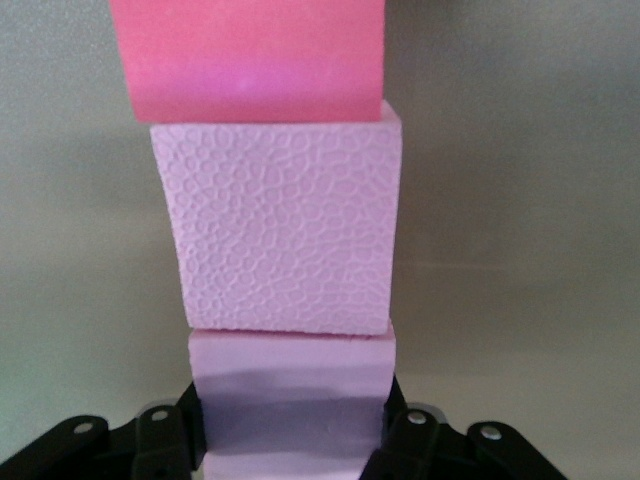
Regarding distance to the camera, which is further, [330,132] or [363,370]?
[363,370]

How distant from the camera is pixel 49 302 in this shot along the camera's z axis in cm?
19.1

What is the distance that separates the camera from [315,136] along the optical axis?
0.303ft

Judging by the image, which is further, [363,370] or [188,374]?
[188,374]

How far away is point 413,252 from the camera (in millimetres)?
167

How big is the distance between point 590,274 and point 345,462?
0.422 ft

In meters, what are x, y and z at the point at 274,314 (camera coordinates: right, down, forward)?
(-0.014, 0.021, 0.115)

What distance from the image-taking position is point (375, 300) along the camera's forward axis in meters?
0.110

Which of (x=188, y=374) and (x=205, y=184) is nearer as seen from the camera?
(x=205, y=184)

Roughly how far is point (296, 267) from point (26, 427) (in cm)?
23.3

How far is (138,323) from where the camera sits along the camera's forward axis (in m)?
0.193

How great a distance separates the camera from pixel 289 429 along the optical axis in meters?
0.129

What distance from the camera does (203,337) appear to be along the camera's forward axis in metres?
0.118

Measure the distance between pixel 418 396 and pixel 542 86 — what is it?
151 millimetres

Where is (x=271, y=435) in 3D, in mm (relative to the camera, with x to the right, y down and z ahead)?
(-17, 64, 130)

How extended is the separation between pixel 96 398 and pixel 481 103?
24.3cm

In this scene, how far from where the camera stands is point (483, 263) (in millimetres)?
167

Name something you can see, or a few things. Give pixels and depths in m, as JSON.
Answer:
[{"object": "red cube", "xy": [245, 59], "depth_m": 0.085}]
